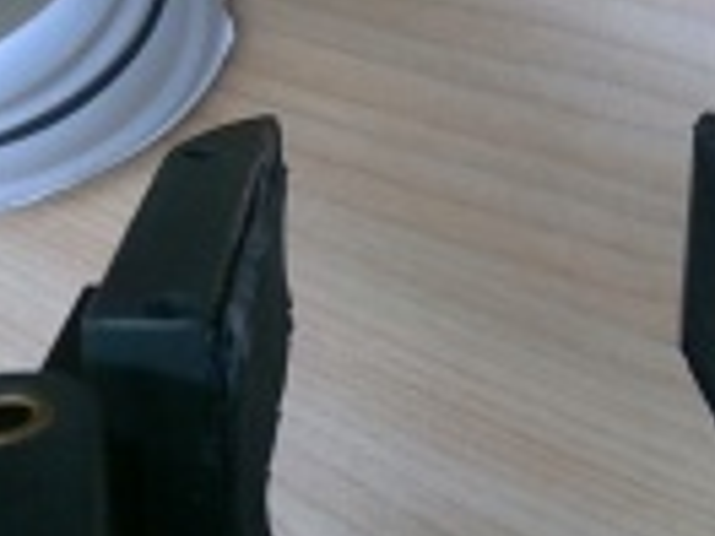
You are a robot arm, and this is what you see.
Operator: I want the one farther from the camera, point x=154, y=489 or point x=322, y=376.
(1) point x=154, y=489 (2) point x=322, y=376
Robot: (2)
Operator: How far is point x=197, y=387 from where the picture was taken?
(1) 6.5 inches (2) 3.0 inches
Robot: (2)
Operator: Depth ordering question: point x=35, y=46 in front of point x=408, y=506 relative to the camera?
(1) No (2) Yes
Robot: (2)
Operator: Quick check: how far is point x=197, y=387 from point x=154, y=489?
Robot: 0.3 inches
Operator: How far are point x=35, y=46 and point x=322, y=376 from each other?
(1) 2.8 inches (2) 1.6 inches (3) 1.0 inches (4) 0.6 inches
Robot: (1)
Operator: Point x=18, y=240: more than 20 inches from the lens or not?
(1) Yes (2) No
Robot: (2)
